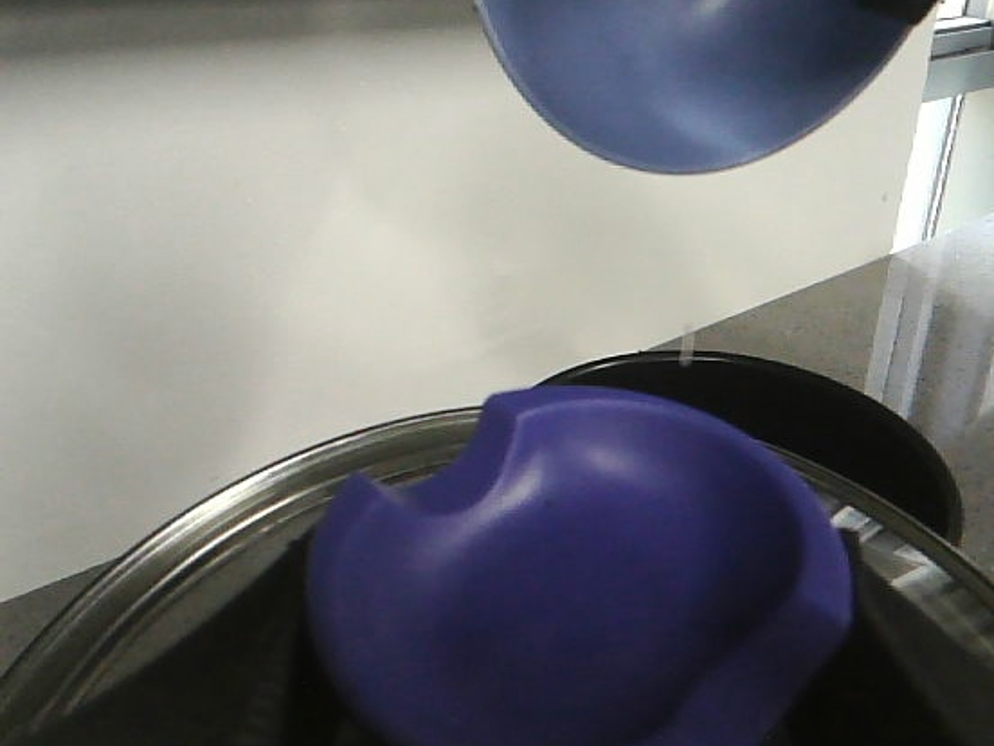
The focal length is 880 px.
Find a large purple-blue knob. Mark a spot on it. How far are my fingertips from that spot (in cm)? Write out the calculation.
Where the fingertips would meet: at (573, 580), depth ≈ 11.6 cm
Large purple-blue knob: at (589, 611), depth ≈ 10.4 cm
Forward = object depth - fingertip depth = 10.4 - 11.6 = -1.2 cm
Right of the fingertips ≈ 0.2 cm
Down from the fingertips ≈ 0.0 cm
Distance = √(forward² + right² + down²) = √((-1.2)² + 0.2² + 0.0²) = 1.2 cm
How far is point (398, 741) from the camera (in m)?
0.080
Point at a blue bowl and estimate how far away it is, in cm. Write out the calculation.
Pixel: (686, 49)
Edge pixels: (496, 52), (894, 52)
Apparent size = 894 - 496 = 398 px
Real size ≈ 12.2 cm
Depth = focal length × real size / apparent size = 880 × 12.2 / 398 = 27.0 cm
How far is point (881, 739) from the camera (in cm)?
9.5
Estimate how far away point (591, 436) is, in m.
0.117
